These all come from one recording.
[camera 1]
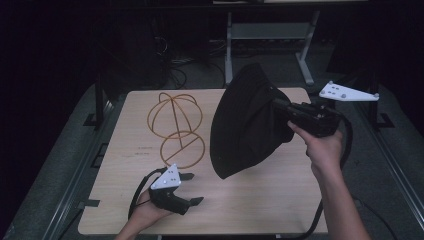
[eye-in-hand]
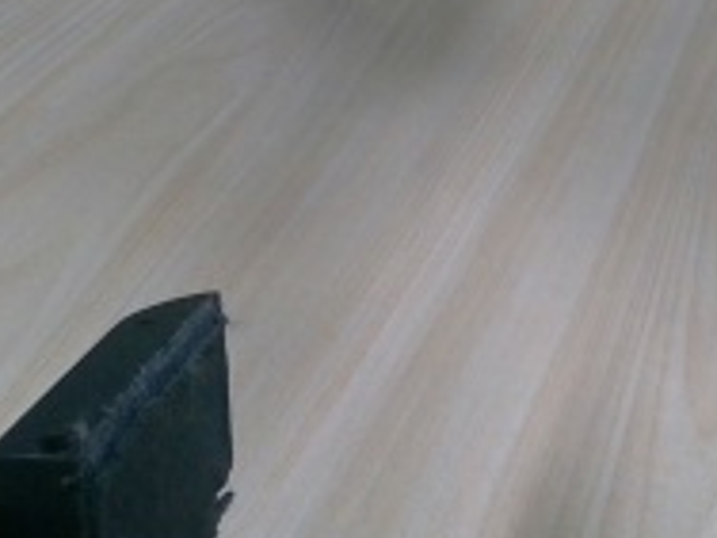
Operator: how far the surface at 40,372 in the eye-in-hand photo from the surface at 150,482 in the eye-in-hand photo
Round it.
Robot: 14 cm
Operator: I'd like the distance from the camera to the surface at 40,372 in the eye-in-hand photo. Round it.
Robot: 20 cm
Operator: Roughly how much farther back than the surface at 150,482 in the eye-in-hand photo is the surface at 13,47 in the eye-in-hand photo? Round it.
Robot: 21 cm
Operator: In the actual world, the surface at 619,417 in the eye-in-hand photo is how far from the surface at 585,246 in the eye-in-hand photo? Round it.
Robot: 5 cm
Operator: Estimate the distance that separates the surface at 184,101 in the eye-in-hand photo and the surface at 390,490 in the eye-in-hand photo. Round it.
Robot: 15 cm
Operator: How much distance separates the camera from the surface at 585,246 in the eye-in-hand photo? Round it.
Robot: 22 cm
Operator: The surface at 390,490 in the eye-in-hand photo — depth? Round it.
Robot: 18 cm
